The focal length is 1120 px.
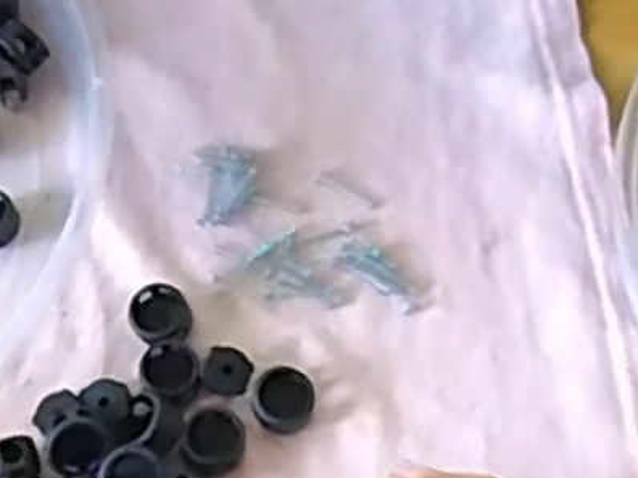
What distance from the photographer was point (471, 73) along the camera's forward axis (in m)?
0.364

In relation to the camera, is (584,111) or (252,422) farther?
(584,111)

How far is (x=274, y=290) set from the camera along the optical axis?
0.333 m

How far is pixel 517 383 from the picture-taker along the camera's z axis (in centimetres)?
32.6

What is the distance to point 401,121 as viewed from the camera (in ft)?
1.174

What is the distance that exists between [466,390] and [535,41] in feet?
0.391

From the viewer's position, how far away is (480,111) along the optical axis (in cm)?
35.9

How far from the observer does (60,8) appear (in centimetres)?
34.3

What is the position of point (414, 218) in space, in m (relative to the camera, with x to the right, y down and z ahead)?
(0.029, -0.007, 0.345)

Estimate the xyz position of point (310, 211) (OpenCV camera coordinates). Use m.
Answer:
(-0.003, -0.008, 0.343)

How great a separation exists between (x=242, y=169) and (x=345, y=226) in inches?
1.40

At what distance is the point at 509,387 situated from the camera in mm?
326

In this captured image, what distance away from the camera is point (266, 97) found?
0.359 meters

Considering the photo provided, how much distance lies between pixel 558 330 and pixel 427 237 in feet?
0.151

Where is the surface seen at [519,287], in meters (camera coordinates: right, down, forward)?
(0.059, 0.014, 0.337)

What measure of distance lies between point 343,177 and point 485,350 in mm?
67

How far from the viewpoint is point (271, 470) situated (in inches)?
12.28

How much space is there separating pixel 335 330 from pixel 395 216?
0.041 m

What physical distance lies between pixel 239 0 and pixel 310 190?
7.3 cm

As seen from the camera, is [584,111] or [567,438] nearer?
[567,438]
